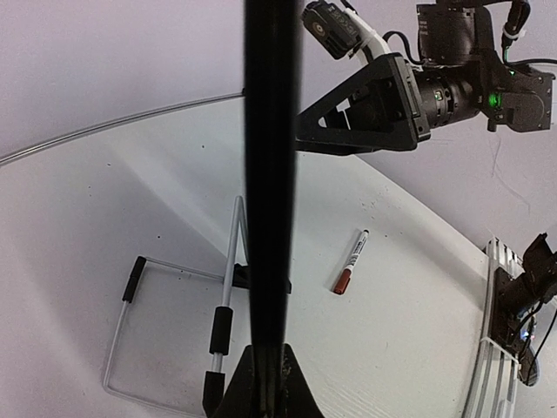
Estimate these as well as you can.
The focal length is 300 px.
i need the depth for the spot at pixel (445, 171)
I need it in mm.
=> 565 mm
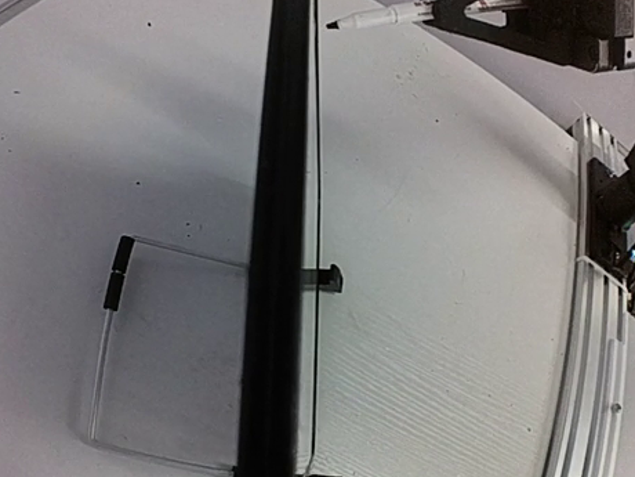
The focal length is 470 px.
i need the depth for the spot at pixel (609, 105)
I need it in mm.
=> 625 mm
